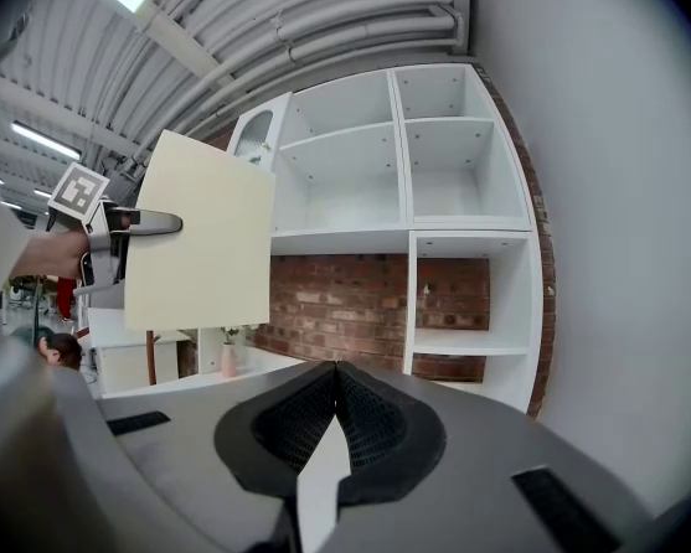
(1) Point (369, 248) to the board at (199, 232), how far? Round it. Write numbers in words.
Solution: forty-seven centimetres
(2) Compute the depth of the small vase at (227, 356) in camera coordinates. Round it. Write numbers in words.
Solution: sixty-one centimetres
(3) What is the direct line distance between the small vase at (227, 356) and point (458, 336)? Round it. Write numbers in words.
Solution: seventy-eight centimetres
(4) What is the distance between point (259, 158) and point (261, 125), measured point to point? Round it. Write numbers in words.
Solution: twenty centimetres
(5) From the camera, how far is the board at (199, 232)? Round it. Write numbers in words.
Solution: twenty-four centimetres
